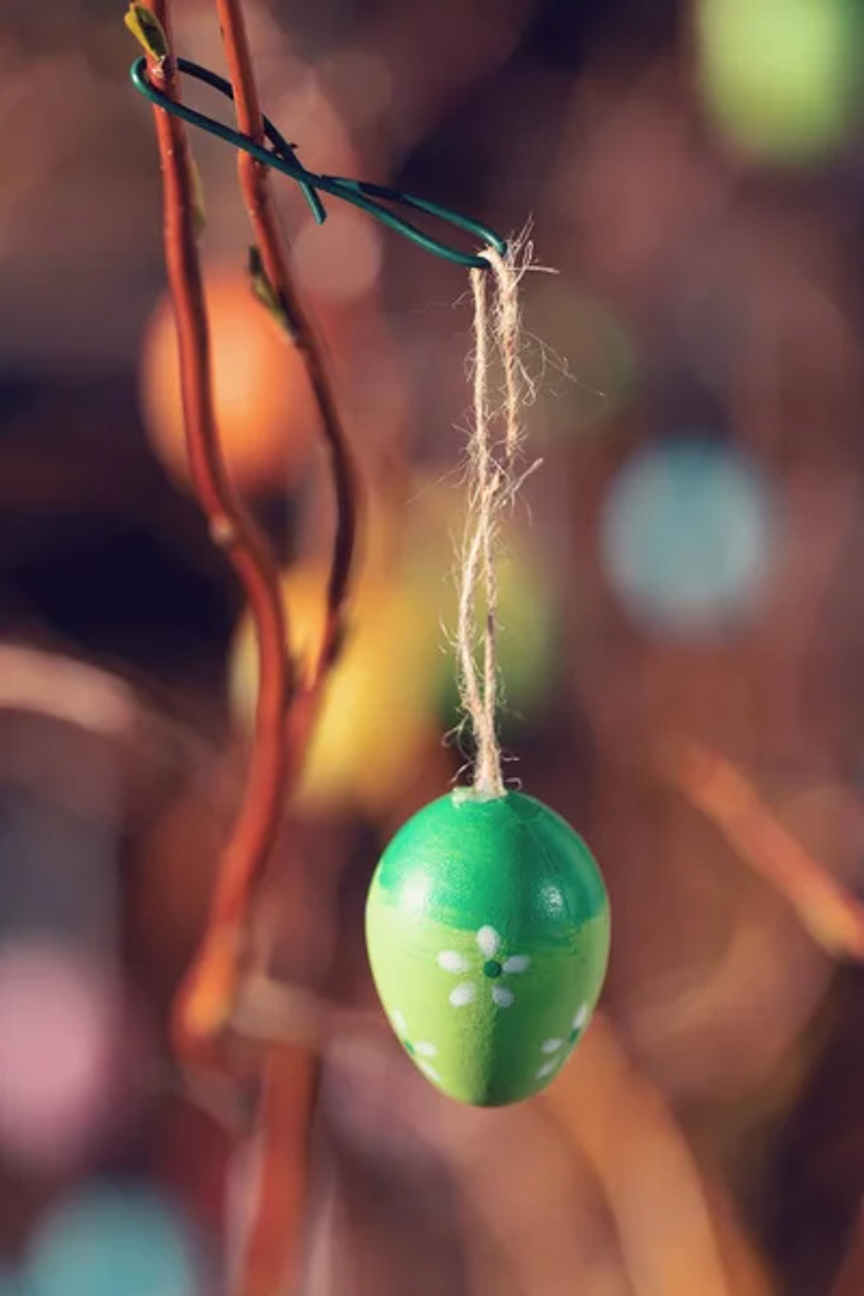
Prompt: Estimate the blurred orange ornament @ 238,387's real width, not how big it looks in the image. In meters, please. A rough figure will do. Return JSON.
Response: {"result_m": 0.03}

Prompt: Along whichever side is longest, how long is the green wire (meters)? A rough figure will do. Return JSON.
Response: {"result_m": 0.05}

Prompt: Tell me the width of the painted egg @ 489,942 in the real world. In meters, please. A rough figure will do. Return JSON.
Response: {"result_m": 0.03}

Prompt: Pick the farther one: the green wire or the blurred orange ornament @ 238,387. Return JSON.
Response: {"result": "blurred orange ornament"}

